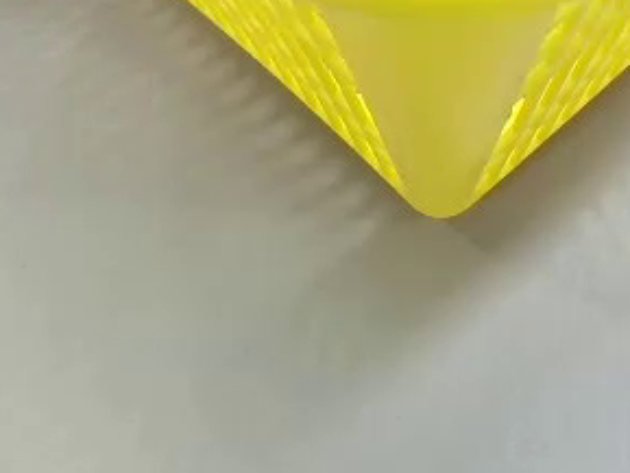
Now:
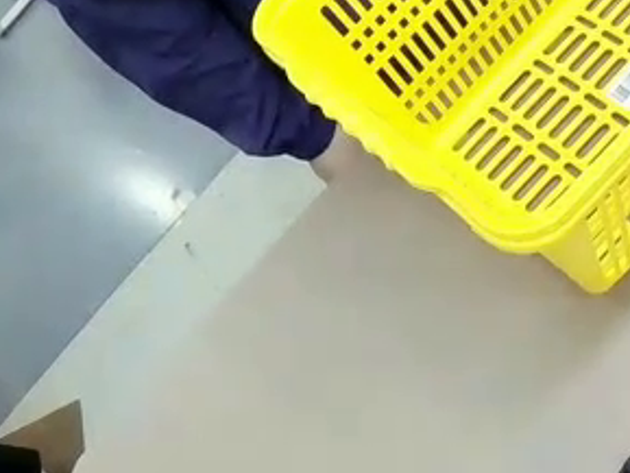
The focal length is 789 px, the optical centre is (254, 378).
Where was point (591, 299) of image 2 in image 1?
[430, 228]
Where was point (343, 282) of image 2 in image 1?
out of view
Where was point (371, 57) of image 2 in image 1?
out of view
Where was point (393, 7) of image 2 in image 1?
out of view
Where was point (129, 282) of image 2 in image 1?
out of view
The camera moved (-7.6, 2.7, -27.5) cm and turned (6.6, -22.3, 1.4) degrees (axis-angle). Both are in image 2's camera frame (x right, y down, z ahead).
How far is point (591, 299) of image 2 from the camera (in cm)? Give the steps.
In image 1: (430, 228)
Lens distortion: too large to triangulate
Depth by eye ≈ 49.2 cm
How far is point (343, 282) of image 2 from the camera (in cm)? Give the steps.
In image 1: out of view, so can't triangulate
Depth by eye ≈ 61.0 cm
